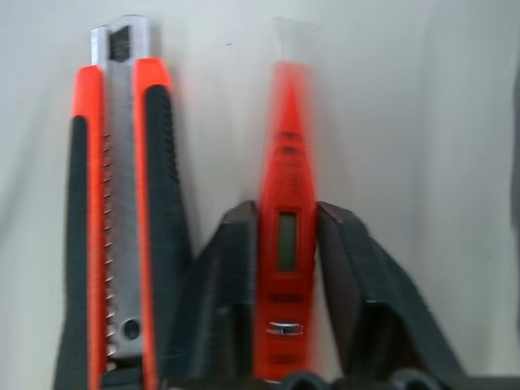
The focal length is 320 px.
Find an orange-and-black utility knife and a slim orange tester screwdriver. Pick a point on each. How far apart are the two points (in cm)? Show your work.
Orange-and-black utility knife: pixel (122, 203), depth ≈ 9.4 cm
Slim orange tester screwdriver: pixel (284, 178), depth ≈ 9.0 cm
Offset across the image ≈ 4.8 cm
Depth offset = 9.4 − 9.0 = 0.4 cm
Distance = √(offset across the image² + depth offset²) = √(4.8² + 0.4²) = 4.8 cm
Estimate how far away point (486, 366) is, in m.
0.090
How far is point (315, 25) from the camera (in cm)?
10.8
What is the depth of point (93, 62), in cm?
10.6
